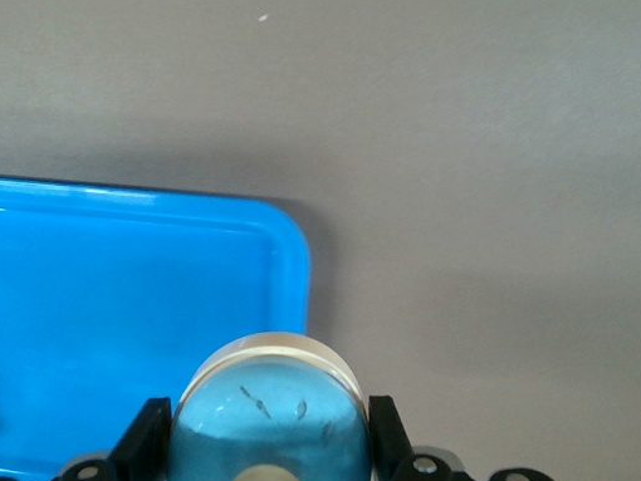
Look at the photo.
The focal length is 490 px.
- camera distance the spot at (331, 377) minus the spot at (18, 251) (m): -0.185
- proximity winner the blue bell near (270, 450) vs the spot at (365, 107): blue bell near (270, 450)
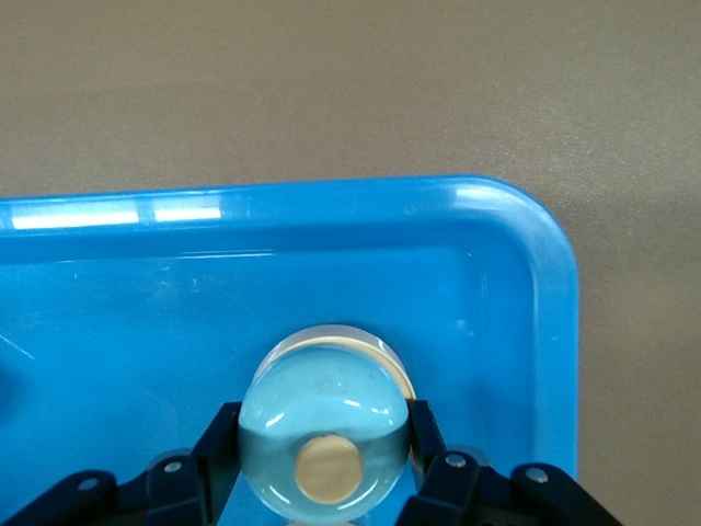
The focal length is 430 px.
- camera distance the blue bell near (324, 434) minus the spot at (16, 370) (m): -0.056
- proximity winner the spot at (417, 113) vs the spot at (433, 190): spot at (433, 190)
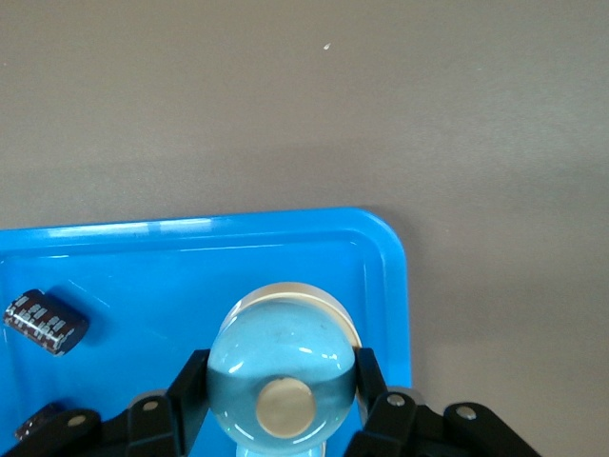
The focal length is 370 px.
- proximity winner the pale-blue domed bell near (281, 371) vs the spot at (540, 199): pale-blue domed bell near (281, 371)
